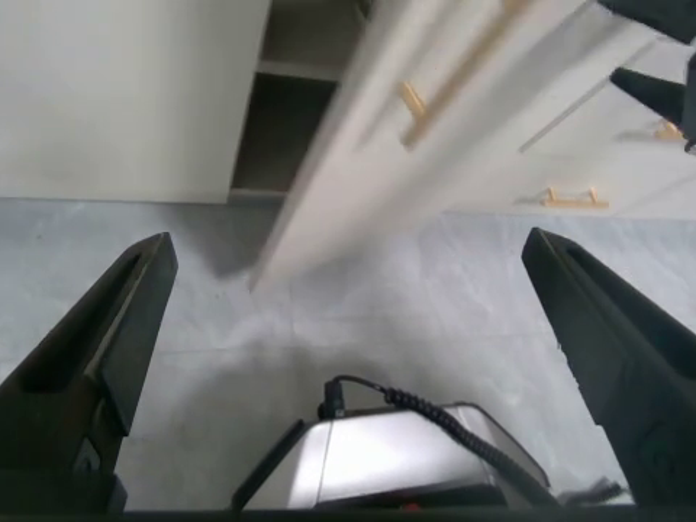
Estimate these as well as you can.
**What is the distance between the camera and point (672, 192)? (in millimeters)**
1003 mm

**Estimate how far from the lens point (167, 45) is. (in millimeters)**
419 mm

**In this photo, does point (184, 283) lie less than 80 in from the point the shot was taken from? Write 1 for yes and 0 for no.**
1

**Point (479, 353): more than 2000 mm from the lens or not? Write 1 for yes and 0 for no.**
0

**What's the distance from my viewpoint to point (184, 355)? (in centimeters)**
73.2 cm

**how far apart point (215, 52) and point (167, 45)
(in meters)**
0.043 m

